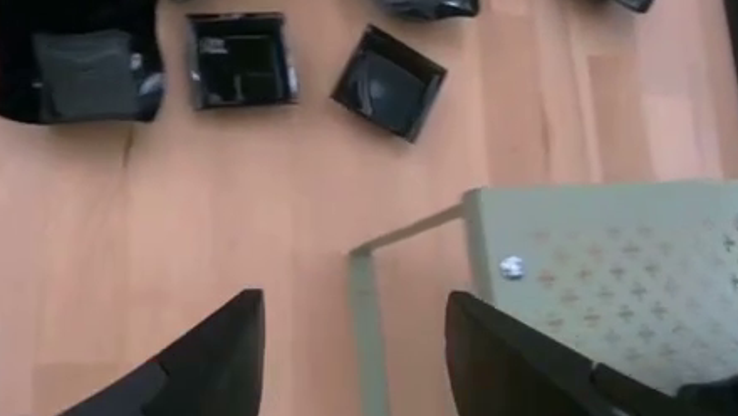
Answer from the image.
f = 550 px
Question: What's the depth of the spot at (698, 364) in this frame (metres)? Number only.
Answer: 0.219

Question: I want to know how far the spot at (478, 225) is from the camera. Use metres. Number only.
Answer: 0.203

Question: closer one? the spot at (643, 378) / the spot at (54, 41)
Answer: spot at (643, 378)

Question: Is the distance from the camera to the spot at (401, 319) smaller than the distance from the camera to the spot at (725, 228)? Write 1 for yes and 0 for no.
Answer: 0

